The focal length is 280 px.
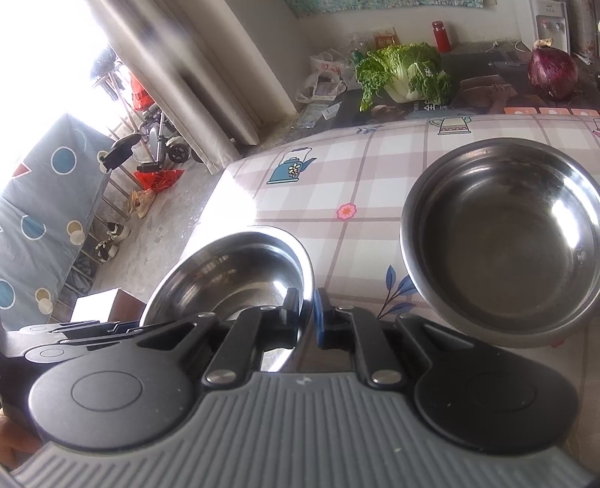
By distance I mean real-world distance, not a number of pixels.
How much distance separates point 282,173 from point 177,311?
0.798ft

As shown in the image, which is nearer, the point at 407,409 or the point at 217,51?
the point at 407,409

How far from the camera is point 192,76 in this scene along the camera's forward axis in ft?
3.936

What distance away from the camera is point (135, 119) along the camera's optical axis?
1.901 meters

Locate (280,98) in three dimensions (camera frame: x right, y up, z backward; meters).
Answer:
(-0.139, 0.760, -1.515)

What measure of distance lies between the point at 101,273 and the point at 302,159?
2087 mm

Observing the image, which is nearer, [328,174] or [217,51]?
[328,174]

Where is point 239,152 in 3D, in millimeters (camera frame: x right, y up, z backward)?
(-379, 446, -1587)

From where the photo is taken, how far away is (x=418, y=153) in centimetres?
28.5

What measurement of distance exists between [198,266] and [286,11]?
1909mm

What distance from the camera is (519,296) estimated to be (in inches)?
6.02

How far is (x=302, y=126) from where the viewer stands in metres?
1.446

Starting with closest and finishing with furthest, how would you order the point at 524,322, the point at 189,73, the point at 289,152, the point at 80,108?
the point at 524,322, the point at 289,152, the point at 189,73, the point at 80,108

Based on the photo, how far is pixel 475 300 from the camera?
17.0 cm

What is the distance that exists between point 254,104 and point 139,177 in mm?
1018

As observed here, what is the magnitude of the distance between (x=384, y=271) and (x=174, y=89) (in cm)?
138.6

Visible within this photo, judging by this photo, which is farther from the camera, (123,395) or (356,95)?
(356,95)

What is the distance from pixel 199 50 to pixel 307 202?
1.349 metres

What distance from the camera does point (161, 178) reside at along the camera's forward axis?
73.06 inches

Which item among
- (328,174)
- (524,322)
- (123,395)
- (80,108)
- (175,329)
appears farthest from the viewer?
(80,108)

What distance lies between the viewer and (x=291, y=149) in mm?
412

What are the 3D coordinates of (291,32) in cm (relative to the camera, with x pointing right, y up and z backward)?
(-8.3, 125.2, -148.1)

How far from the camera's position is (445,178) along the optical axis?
0.199 meters
